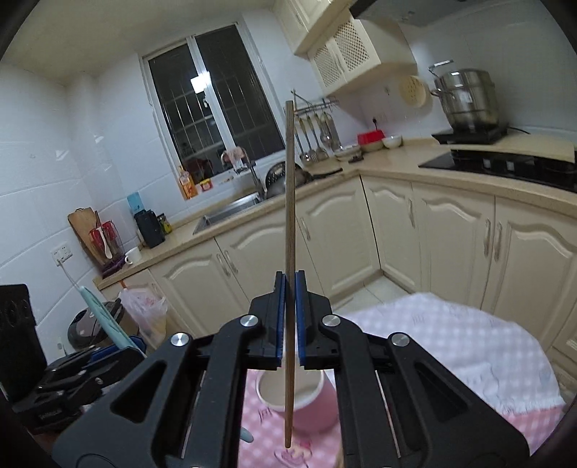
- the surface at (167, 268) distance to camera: 1047 mm
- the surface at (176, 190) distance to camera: 1495 mm
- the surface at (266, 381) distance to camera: 217 mm
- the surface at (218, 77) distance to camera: 1446 mm
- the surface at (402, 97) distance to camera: 1180 mm
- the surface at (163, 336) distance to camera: 1022 mm
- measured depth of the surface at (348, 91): 1545 mm
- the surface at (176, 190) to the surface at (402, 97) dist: 1731 mm
